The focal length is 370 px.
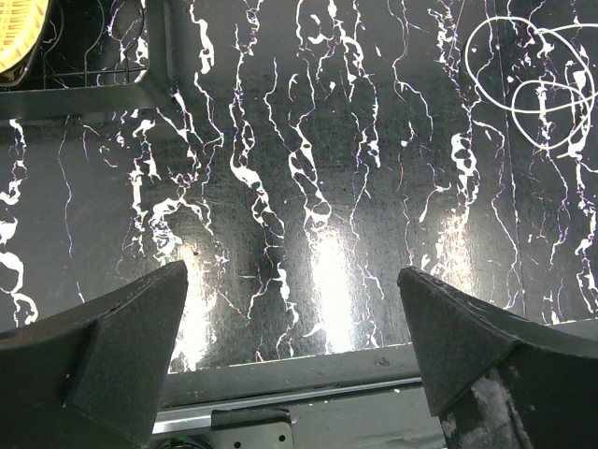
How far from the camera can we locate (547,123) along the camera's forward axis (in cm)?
37.8

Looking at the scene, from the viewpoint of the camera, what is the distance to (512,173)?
1.221 ft

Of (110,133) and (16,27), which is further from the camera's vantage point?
(110,133)

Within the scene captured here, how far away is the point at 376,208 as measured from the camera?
355 millimetres

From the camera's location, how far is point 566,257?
0.375 m

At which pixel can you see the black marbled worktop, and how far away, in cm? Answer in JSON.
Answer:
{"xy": [308, 123], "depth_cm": 35.1}

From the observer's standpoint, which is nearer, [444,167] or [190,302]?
[190,302]

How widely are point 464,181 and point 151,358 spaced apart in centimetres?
34.2

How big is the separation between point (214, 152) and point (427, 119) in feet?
0.699

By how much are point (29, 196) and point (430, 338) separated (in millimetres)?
355

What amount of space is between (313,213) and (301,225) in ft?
0.054

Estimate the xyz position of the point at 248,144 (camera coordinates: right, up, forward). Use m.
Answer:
(-0.049, 0.079, 0.344)

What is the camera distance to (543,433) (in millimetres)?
69

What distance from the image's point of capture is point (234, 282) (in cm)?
33.8

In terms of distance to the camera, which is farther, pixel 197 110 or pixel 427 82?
pixel 427 82

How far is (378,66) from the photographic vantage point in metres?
0.361

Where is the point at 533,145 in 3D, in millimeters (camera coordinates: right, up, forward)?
(242, 86, 376)

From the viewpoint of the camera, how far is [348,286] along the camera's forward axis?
1.147 feet
